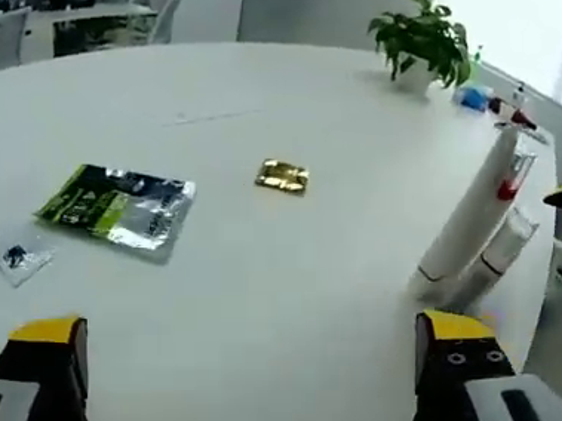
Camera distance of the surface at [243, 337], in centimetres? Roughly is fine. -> About 23 centimetres
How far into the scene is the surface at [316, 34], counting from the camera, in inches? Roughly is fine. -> About 111 inches
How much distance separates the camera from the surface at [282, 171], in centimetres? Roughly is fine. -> About 42 centimetres
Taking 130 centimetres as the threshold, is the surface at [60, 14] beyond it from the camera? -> Yes
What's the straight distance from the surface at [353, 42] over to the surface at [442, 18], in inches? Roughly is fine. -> About 77 inches
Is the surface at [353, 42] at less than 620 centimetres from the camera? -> Yes
